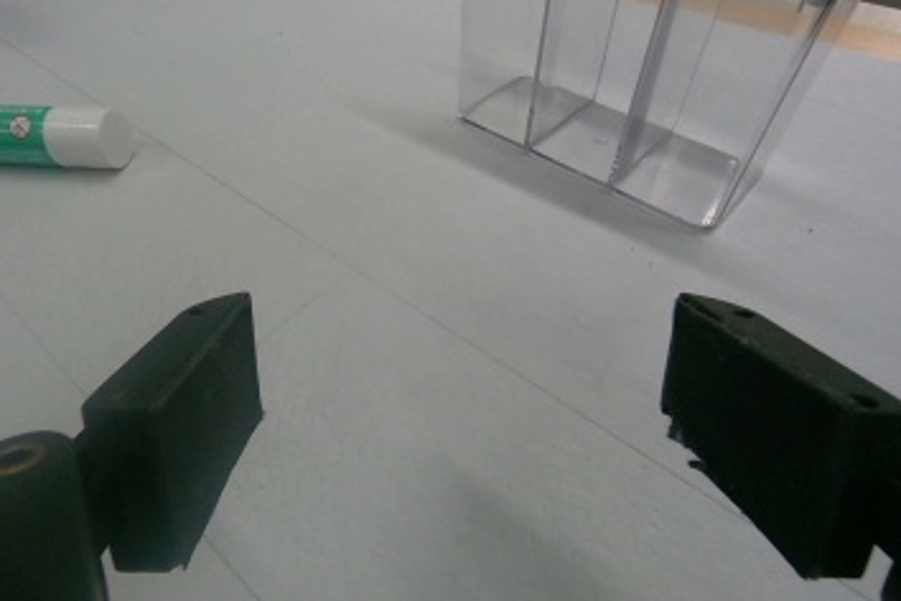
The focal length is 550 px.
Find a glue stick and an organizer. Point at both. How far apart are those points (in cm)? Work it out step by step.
Glue stick: pixel (72, 136), depth ≈ 23.0 cm
Organizer: pixel (640, 85), depth ≈ 19.1 cm
Difference in the image plane ≈ 22.2 cm
Depth difference = 23.0 - 19.1 = 3.9 cm
Total distance = sqrt(difference in the image plane^2 + depth difference^2) = sqrt(22.2^2 + 3.9^2) = 22.5 cm
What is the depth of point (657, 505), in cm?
14.5
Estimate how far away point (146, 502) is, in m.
0.066
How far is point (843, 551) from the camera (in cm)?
6.7
